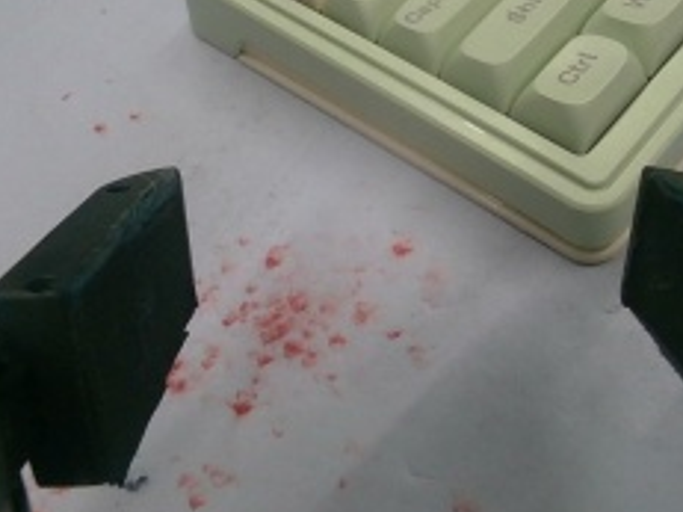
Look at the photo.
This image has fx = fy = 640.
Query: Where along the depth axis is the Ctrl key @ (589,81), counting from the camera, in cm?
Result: 12.3 cm.
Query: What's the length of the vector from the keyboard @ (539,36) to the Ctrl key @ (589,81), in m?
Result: About 0.016 m.
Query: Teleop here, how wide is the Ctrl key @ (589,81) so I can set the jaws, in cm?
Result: roughly 2.3 cm
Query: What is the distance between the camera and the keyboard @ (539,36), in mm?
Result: I'd estimate 131 mm.
